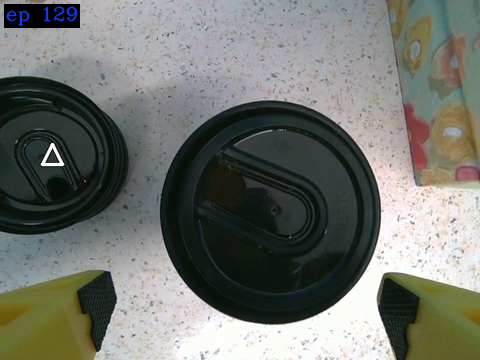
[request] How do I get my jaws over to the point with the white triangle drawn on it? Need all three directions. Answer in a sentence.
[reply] I'd say 4.7 in left, 0.2 in up and 3.9 in forward.
